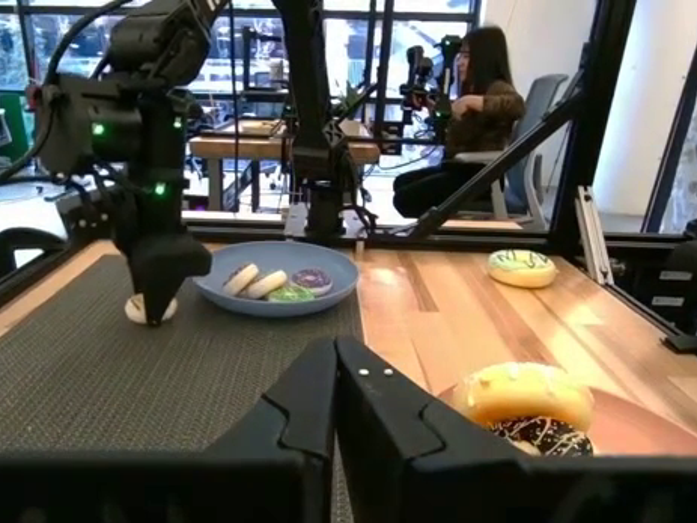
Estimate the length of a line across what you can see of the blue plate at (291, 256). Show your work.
True size ≈ 19.5 cm
Opposite edges: (194, 279), (357, 279)
Apparent size = 357 − 194 = 163 px
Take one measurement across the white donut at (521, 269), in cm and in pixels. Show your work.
True size ≈ 8.2 cm
Opposite edges: (490, 269), (556, 269)
Apparent size = 556 − 490 = 66 px
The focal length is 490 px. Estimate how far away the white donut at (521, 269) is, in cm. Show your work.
Distance = focal length × true size ÷ apparent size = 490 × 8.2 ÷ 66 = 60.9 cm
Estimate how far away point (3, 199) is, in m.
4.37
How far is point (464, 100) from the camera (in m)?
2.24
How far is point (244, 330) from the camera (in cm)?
50.3
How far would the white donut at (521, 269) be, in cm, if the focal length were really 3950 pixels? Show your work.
Distance = focal length × true size ÷ apparent size = 3950 × 8.2 ÷ 66 = 490.8 cm
